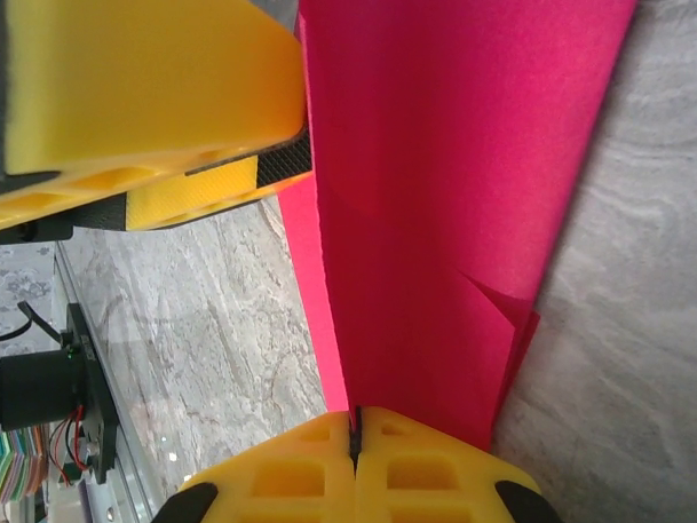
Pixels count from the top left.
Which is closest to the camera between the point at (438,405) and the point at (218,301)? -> the point at (438,405)
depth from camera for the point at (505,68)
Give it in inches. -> about 2.8 inches
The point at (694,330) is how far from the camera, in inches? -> about 2.2 inches
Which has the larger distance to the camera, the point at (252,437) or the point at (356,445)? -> the point at (252,437)
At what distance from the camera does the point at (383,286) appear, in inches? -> about 3.6 inches
